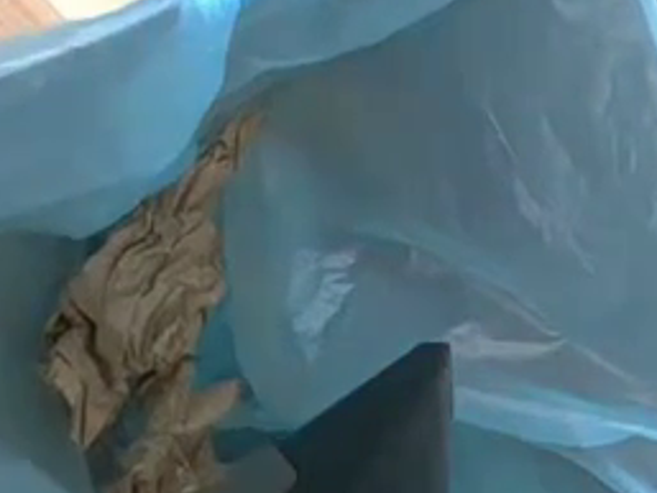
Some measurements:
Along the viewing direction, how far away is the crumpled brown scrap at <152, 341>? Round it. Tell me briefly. About 31 centimeters.
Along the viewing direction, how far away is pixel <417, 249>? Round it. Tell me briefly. About 27 centimeters.
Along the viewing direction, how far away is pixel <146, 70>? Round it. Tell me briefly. About 16 centimeters.
